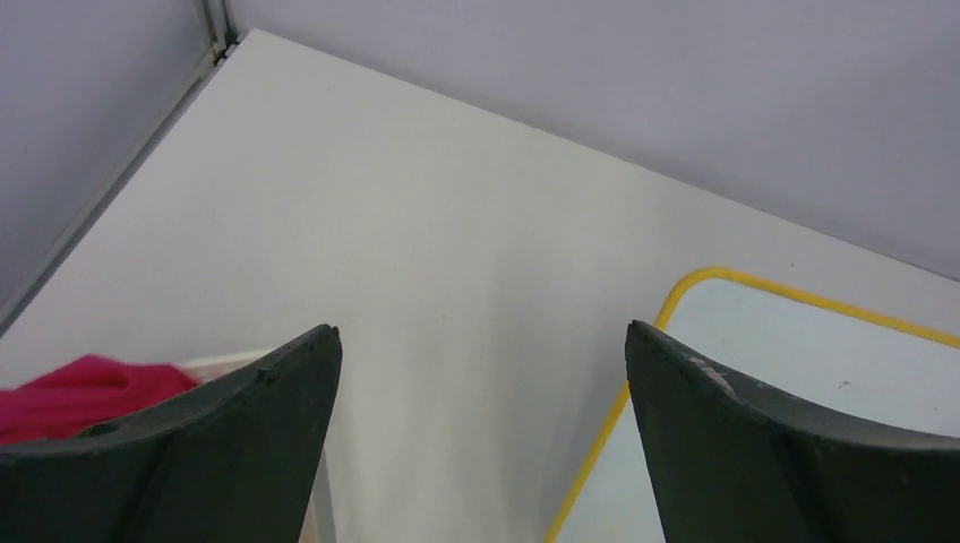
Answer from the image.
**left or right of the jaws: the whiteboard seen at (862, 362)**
right

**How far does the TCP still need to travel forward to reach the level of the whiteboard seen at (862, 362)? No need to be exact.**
6 cm

